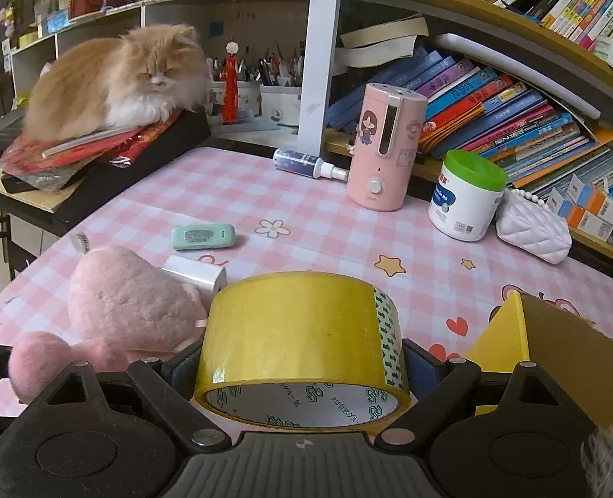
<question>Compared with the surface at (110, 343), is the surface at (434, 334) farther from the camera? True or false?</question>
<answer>true</answer>
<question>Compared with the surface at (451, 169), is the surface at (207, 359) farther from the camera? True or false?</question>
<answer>false</answer>
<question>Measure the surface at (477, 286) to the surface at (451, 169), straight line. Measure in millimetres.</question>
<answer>146 mm</answer>
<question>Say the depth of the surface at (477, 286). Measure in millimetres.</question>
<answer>334 mm</answer>
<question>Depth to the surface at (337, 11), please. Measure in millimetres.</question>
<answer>363 mm</answer>
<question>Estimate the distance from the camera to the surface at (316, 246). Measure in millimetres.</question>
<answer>359 mm</answer>
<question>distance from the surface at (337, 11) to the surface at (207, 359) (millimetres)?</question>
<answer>461 mm</answer>
